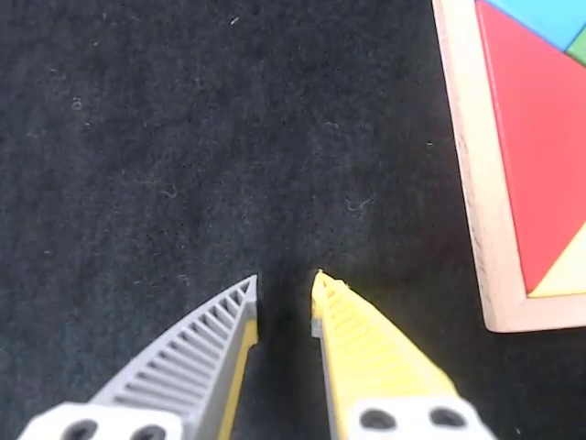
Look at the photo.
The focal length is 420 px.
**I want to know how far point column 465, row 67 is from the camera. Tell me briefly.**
Point column 465, row 67 sits about 13.7 centimeters away.

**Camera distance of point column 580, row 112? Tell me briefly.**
It's about 13.2 centimeters away.

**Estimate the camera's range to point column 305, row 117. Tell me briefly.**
The camera is 14.6 centimeters from point column 305, row 117.

